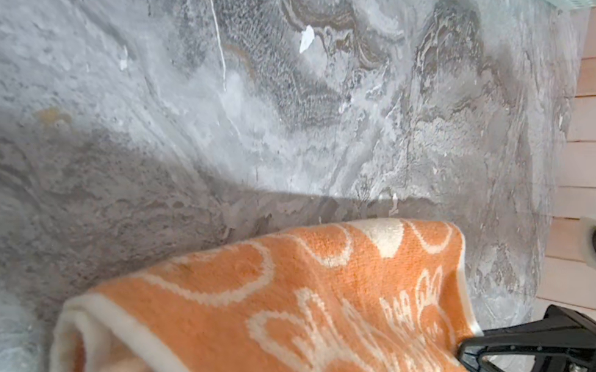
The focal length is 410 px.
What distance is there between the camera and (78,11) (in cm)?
12.6

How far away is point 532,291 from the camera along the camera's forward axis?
2.052ft

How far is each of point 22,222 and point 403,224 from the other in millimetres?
184

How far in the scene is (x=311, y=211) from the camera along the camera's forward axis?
20.7 cm

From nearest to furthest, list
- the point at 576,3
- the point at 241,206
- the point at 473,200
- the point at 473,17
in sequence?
the point at 241,206 < the point at 473,17 < the point at 473,200 < the point at 576,3

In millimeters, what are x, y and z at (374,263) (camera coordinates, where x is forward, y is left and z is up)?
(208, -40, -38)

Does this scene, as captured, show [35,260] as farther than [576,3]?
No

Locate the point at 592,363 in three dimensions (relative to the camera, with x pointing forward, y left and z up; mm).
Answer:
(232, -178, -100)

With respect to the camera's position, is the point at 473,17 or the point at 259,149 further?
the point at 473,17

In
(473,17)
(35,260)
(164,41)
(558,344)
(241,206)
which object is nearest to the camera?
(35,260)

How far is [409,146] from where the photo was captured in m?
0.277

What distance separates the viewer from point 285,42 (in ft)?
0.616

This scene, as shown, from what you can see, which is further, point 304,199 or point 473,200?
point 473,200

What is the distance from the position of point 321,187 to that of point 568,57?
54.0cm

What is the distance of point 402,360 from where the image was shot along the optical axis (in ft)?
0.643

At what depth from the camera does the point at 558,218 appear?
27.97 inches

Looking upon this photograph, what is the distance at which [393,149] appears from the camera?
26.3 centimetres

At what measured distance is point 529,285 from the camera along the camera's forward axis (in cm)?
59.2

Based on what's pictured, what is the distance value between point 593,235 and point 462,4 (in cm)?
17.3

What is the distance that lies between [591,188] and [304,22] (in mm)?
692

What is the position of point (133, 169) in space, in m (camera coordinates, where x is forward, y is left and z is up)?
(0.139, 0.054, 0.004)

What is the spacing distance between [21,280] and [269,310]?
0.235ft

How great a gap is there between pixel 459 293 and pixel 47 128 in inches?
10.04
